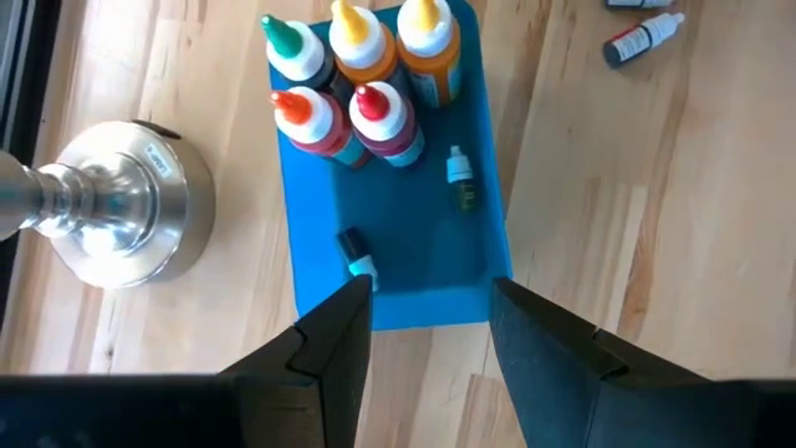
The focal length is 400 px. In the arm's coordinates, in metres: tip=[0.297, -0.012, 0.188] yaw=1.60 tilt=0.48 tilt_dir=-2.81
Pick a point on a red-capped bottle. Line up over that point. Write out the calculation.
Red-capped bottle: pixel (388, 131)
Spot straight below the gripper: (455, 282)
Gap right in the picture: about -0.031 m
Gap up in the picture: about 0.079 m
Picture right, in the arm's axes = (cos(yaw), sin(yaw)) = (cos(1.60), sin(1.60)) = (-0.029, 1.000)
Picture up, in the arm's axes = (-sin(yaw), cos(yaw)) = (-1.000, -0.029)
Move = gap right * picture right + gap up * picture up = -0.031 * (-0.029, 1.000) + 0.079 * (-1.000, -0.029) = (-0.078, -0.033) m
Goal = tip + move = (0.297, -0.012) + (-0.078, -0.033) = (0.219, -0.045) m
Length of the move = sqrt((-0.078)^2 + (-0.033)^2) = 0.085 m
Already lined up (within 0.02 m)? 0.085 >= 0.02, so no
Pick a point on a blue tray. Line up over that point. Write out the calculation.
Blue tray: pixel (418, 263)
Spot straight below the gripper: (455, 282)
Gap right in the picture: about -0.026 m
Gap up in the picture: about 0.014 m
Picture right, in the arm's axes = (cos(yaw), sin(yaw)) = (cos(1.60), sin(1.60)) = (-0.029, 1.000)
Picture up, in the arm's axes = (-sin(yaw), cos(yaw)) = (-1.000, -0.029)
Move = gap right * picture right + gap up * picture up = -0.026 * (-0.029, 1.000) + 0.014 * (-1.000, -0.029) = (-0.013, -0.026) m
Goal = tip + move = (0.297, -0.012) + (-0.013, -0.026) = (0.284, -0.038) m
Length of the move = sqrt((-0.013)^2 + (-0.026)^2) = 0.029 m
Already lined up (within 0.02 m)? 0.029 >= 0.02, so no
